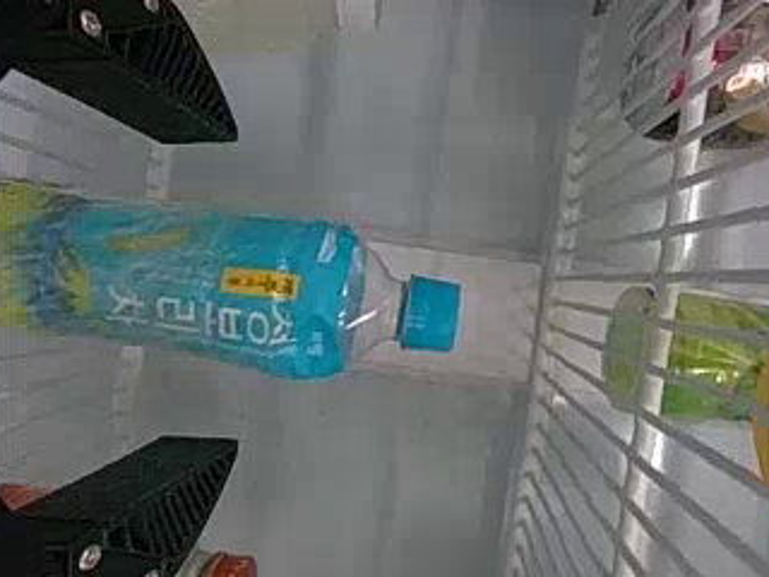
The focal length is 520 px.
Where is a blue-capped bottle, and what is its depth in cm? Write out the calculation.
Position in the image: (265, 294)
Endpoints: (214, 356), (232, 216)
Size in pixels = √((232 − 214)² + (356 − 216)²) = 141 px
Real size ≈ 5.6 cm
Distance = focal length × real size / size in pixels = 520 × 5.6 / 141 = 20.7 cm
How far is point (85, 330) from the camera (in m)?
0.21
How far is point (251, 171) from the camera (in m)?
0.37
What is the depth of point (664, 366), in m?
0.20
